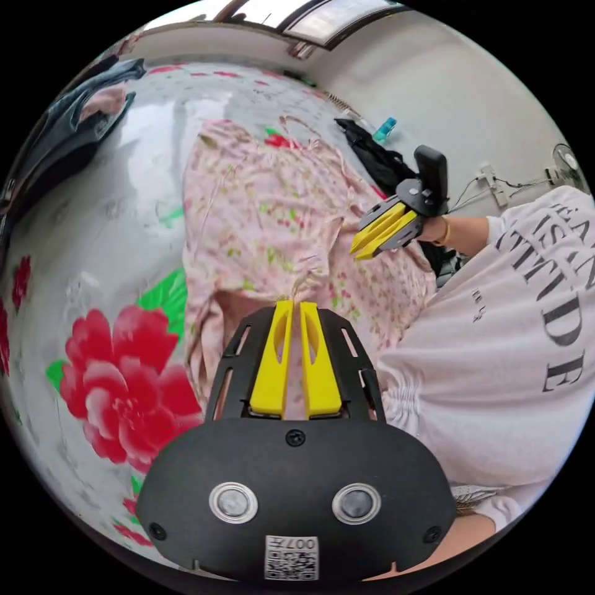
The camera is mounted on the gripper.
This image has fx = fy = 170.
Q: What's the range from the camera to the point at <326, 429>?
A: 48 millimetres.
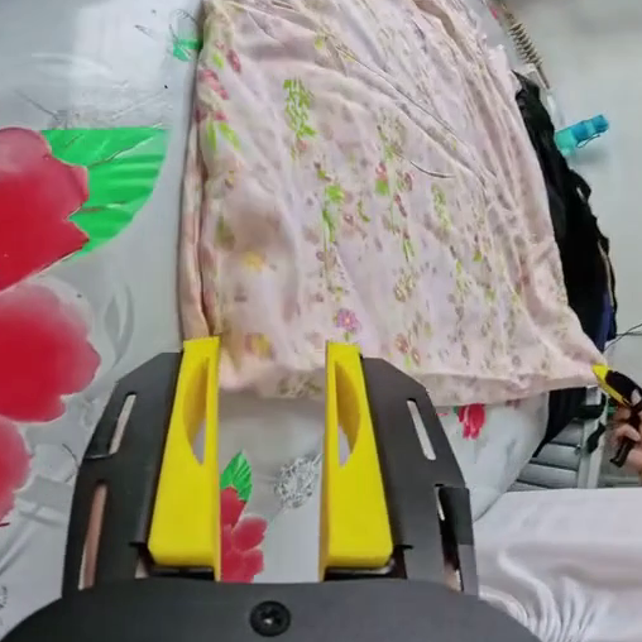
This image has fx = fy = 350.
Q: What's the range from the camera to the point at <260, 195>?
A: 178 millimetres.
